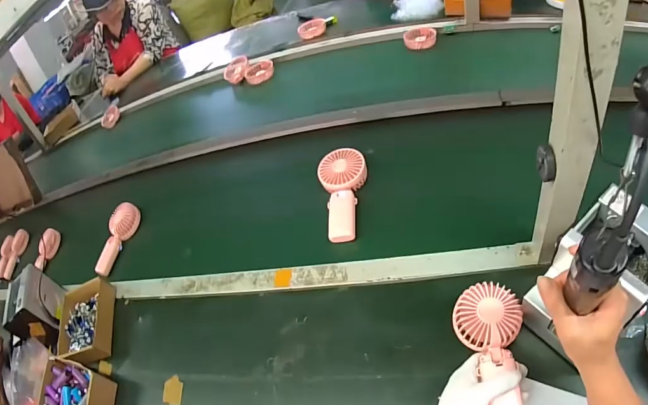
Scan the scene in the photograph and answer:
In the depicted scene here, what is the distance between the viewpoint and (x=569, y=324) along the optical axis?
0.275 metres

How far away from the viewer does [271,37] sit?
4.213 ft

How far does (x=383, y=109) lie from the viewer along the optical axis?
2.700ft

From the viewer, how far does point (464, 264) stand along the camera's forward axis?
1.763 feet

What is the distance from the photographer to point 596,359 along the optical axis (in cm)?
27.0

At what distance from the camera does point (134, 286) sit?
0.732 metres

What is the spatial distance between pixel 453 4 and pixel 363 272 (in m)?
0.858

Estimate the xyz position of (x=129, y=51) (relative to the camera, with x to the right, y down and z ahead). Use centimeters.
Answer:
(-101.9, -74.1, 167.7)

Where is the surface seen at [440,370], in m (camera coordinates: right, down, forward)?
(0.147, 0.224, 0.467)

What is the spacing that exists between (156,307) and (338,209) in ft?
1.299

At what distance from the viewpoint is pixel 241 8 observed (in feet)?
10.233

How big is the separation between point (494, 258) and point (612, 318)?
0.274 metres

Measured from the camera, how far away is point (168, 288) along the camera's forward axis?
2.293ft

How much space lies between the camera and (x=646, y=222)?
1.105 ft

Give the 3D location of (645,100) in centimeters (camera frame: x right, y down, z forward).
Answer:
(14.2, -5.2, 13.0)

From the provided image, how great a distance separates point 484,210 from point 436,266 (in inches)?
6.73
